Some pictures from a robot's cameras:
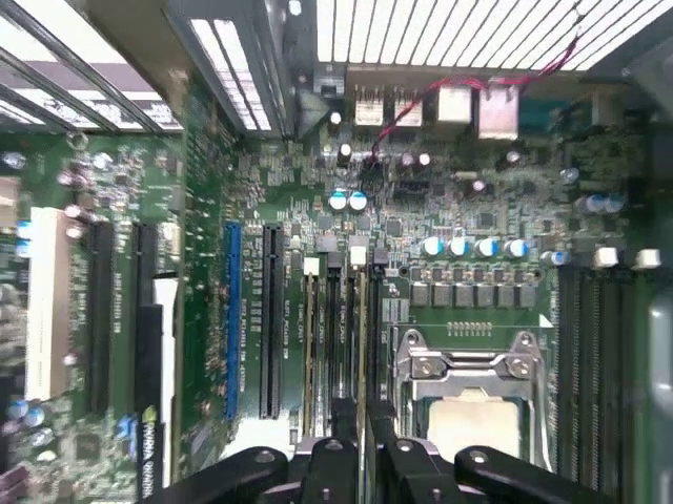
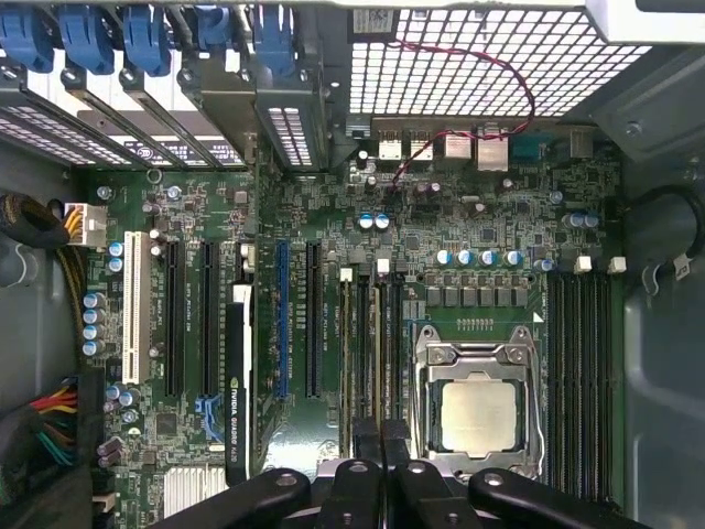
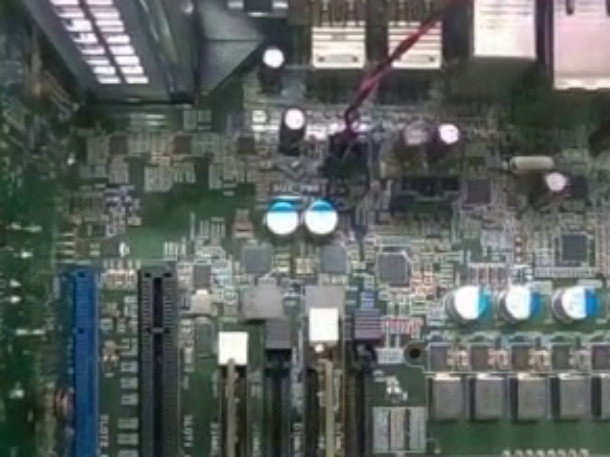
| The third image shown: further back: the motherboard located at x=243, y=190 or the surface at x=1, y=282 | The motherboard located at x=243, y=190 |
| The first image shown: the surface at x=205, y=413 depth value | 15 centimetres |
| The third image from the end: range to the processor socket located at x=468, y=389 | 20 centimetres |
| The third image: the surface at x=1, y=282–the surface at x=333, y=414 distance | 9 centimetres |
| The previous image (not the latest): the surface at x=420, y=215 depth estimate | 26 centimetres |
